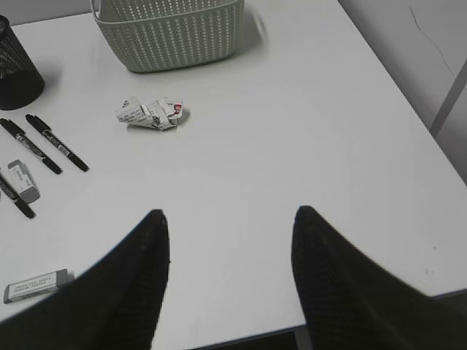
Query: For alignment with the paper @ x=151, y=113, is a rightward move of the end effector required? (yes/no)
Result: No.
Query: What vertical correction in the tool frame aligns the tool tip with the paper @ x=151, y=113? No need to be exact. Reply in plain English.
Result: For the arm to point straight at the paper @ x=151, y=113, its up/down shift in the end effector's frame is 5 cm down.
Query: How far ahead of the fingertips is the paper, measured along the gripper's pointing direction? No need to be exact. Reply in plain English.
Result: Along the gripper's pointing direction, the paper lies ahead of the fingertips by 32 cm.
